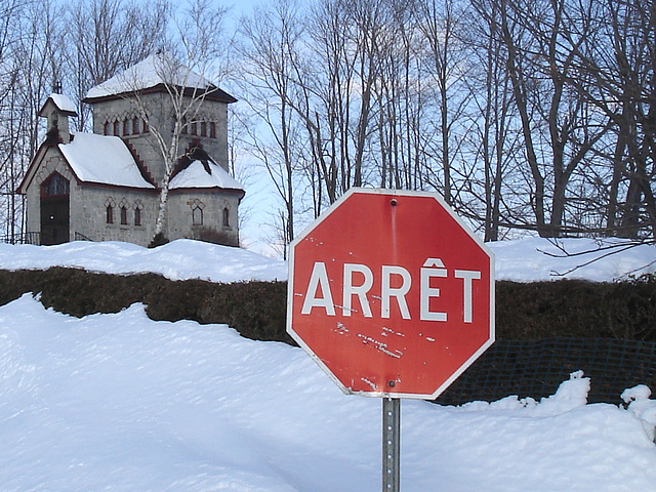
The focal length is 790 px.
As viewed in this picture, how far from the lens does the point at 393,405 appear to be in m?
3.30

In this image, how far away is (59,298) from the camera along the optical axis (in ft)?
49.4

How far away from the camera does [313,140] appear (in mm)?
36219

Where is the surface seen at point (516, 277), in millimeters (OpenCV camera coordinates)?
(2055, 341, 8617)

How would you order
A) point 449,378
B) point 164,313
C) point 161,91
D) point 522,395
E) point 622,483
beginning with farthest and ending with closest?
point 161,91
point 164,313
point 522,395
point 622,483
point 449,378

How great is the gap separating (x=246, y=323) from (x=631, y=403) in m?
5.59

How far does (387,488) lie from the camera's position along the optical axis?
3.19 metres

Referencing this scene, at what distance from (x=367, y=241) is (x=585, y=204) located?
3.81 m

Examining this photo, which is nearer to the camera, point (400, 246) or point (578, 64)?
point (400, 246)

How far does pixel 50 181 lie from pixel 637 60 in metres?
37.8

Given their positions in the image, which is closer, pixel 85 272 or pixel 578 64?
pixel 578 64

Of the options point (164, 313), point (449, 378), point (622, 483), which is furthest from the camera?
point (164, 313)

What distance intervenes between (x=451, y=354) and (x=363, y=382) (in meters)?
0.42

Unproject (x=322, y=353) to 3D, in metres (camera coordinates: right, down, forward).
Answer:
(-0.02, 0.46, 3.41)

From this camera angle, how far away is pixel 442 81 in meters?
28.0

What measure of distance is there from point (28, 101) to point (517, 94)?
45498mm

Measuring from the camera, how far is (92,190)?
39094 millimetres

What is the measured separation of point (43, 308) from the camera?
1532 cm

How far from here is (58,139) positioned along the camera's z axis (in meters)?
40.0

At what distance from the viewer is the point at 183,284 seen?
41.0 ft

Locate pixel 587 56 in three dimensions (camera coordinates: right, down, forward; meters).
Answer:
(2.33, -1.69, 7.07)

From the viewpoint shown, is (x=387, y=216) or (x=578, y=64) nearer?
(x=387, y=216)

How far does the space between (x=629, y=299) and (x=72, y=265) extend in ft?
37.9
